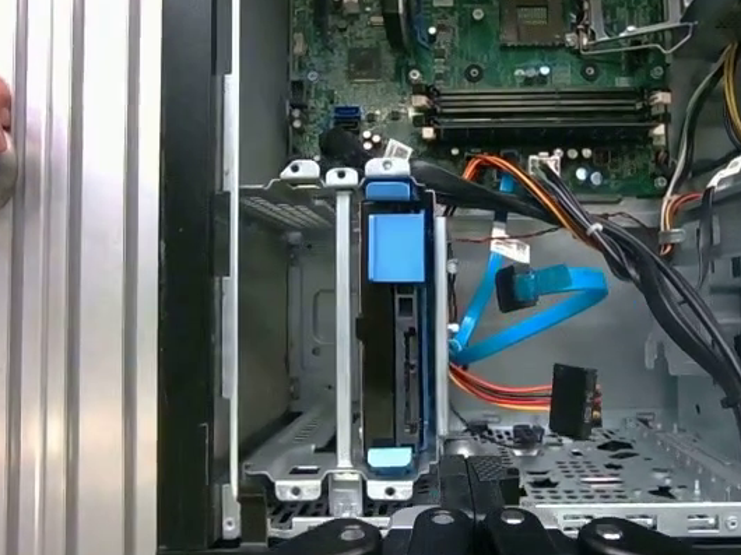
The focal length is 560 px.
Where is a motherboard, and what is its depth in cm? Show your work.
Location: (455, 44)
Edge pixels: (292, 55), (665, 62)
Apparent size = sqrt((665 - 292)**2 + (62 - 55)**2) = 373 px
Real size ~ 24.2 cm
Depth = focal length * real size / apparent size = 560 * 24.2 / 373 = 36.3 cm
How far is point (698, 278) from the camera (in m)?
0.291
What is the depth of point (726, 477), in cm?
23.7
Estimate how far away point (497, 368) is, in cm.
36.8
